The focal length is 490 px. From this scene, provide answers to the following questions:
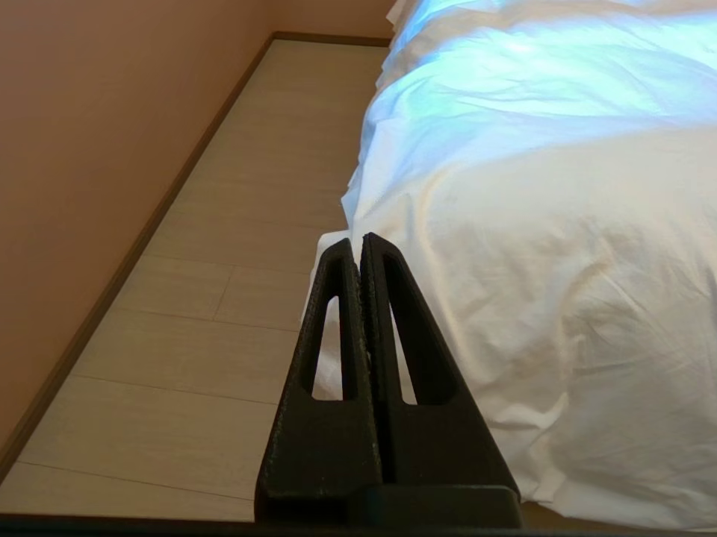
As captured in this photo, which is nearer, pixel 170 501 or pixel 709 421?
pixel 709 421

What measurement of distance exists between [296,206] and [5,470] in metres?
1.00

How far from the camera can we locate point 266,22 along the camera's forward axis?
94.56 inches

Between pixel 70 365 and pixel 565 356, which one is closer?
pixel 565 356

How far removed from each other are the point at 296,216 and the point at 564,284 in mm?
1034

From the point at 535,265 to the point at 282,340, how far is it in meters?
0.71

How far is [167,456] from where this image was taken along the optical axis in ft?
2.97

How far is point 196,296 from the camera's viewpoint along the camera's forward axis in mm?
1214

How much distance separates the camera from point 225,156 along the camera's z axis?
1.70 metres

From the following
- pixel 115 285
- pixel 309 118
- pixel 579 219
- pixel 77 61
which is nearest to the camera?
pixel 579 219

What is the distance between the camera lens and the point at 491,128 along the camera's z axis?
652mm

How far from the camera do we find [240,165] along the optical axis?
5.474 feet

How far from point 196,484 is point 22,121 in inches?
28.84

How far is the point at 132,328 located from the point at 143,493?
41.0 cm

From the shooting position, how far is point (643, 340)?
553 millimetres

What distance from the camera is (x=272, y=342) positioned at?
3.701 feet

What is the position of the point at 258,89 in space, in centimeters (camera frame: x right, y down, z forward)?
(-44.9, -79.4, 212.2)

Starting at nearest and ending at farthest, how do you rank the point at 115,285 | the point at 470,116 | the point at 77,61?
1. the point at 470,116
2. the point at 77,61
3. the point at 115,285

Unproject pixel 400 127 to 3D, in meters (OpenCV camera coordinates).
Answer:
(0.059, -0.205, 0.712)

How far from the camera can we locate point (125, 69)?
3.737ft

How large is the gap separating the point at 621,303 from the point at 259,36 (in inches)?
88.07

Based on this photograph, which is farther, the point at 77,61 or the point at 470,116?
the point at 77,61

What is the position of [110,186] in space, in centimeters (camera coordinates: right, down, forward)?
(-60.0, -20.0, 112.0)
